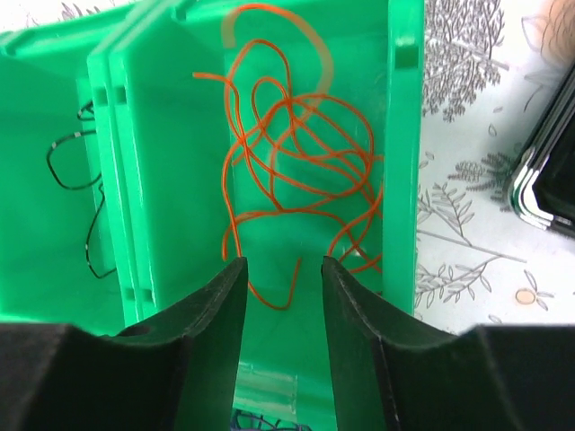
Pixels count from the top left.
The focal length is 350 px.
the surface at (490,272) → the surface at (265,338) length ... 12.0 centimeters.
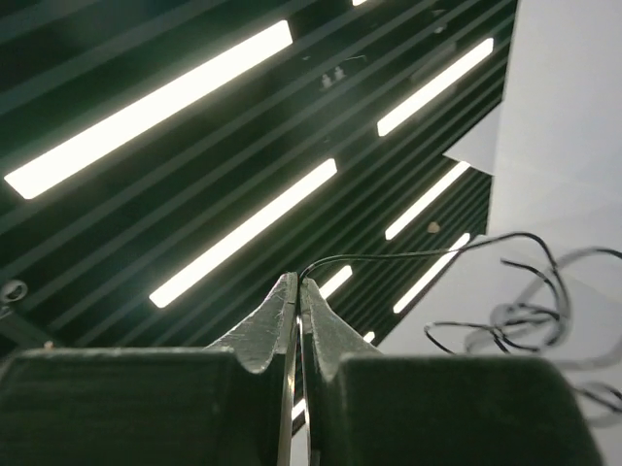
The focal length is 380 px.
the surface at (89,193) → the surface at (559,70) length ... 141.4 centimeters.
